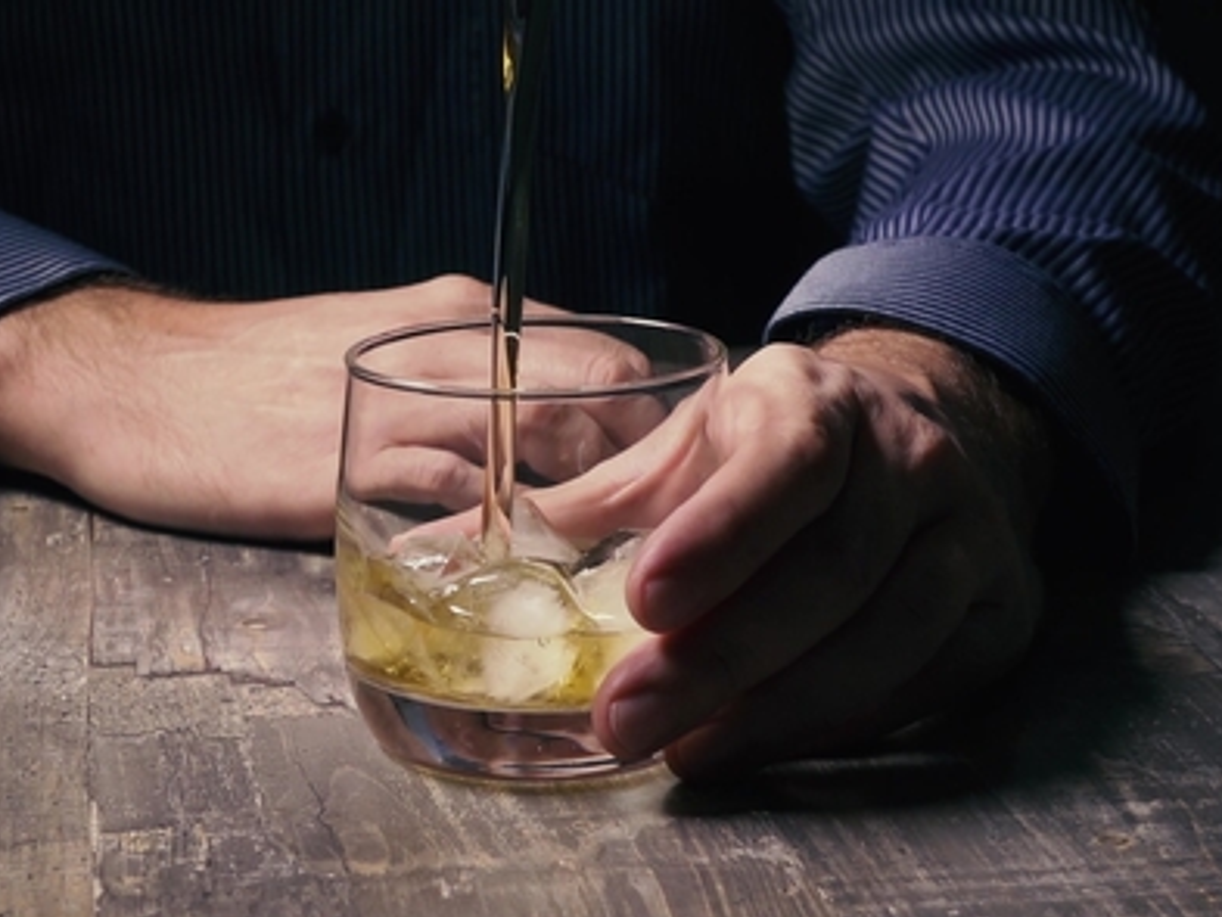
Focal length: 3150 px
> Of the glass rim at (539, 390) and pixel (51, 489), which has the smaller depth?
That would be the glass rim at (539, 390).
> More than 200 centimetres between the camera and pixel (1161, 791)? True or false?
False
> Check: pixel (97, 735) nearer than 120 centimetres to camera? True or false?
True
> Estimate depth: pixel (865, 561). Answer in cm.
It's 66.8 centimetres away.
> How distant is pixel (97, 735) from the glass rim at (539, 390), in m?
Somewhere around 0.135 metres.
